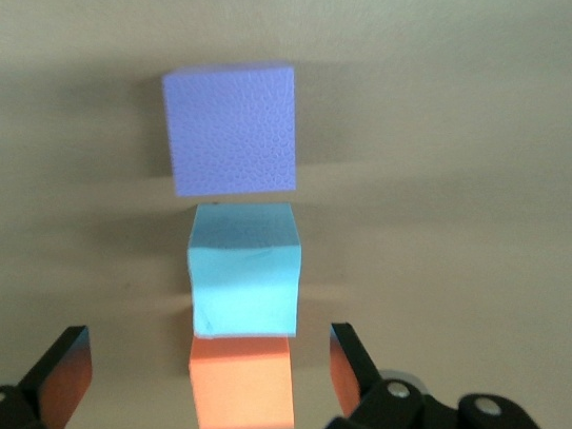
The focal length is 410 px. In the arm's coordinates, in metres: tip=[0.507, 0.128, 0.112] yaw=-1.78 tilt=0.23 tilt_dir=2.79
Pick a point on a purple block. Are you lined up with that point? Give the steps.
Purple block: pixel (231, 130)
Spot straight below the gripper: (219, 259)
Error right in the image ~ 0.008 m
Error up in the image ~ 0.071 m
Image right, in the arm's axes = (cos(yaw), sin(yaw)) = (cos(-1.78), sin(-1.78)) = (-0.208, -0.978)
Image up, in the arm's axes = (-sin(yaw), cos(yaw)) = (0.978, -0.208)
Move = error right * image right + error up * image up = 0.008 * (-0.208, -0.978) + 0.071 * (0.978, -0.208) = (0.068, -0.023) m
New position = tip + move = (0.507, 0.128) + (0.068, -0.023) = (0.575, 0.105) m
Distance to move = sqrt(0.068**2 + (-0.023)**2) = 0.072 m
Lined up (within 0.02 m)? 0.072 >= 0.02, so no
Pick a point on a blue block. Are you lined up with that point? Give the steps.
Blue block: pixel (245, 281)
Spot straight below the gripper: (219, 259)
Error right in the image ~ 0.014 m
Error up in the image ~ -0.012 m
Image right, in the arm's axes = (cos(yaw), sin(yaw)) = (cos(-1.78), sin(-1.78)) = (-0.208, -0.978)
Image up, in the arm's axes = (-sin(yaw), cos(yaw)) = (0.978, -0.208)
Move = error right * image right + error up * image up = 0.014 * (-0.208, -0.978) + (-0.012) * (0.978, -0.208) = (-0.015, -0.011) m
New position = tip + move = (0.507, 0.128) + (-0.015, -0.011) = (0.492, 0.117) m
Distance to move = sqrt((-0.015)**2 + (-0.011)**2) = 0.019 m
Lined up (within 0.02 m)? 0.019 < 0.02, so yes
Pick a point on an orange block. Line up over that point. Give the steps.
Orange block: pixel (241, 385)
Spot straight below the gripper: (219, 259)
Error right in the image ~ 0.011 m
Error up in the image ~ -0.090 m
Image right, in the arm's axes = (cos(yaw), sin(yaw)) = (cos(-1.78), sin(-1.78)) = (-0.208, -0.978)
Image up, in the arm's axes = (-sin(yaw), cos(yaw)) = (0.978, -0.208)
Move = error right * image right + error up * image up = 0.011 * (-0.208, -0.978) + (-0.090) * (0.978, -0.208) = (-0.090, 0.008) m
New position = tip + move = (0.507, 0.128) + (-0.090, 0.008) = (0.417, 0.136) m
Distance to move = sqrt((-0.090)**2 + 0.008**2) = 0.090 m
Lined up before the move (within 0.02 m)? 0.090 >= 0.02, so no
